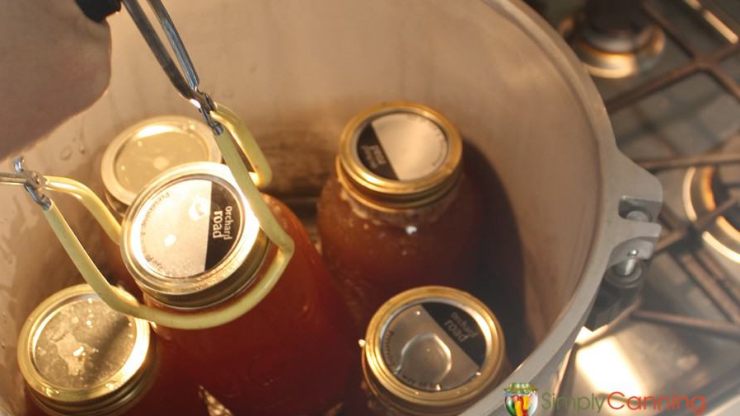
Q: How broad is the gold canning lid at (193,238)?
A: About 7.2 cm
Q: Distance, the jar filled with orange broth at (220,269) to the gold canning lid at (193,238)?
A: About 3.1 cm
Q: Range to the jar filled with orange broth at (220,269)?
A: About 51.8 cm
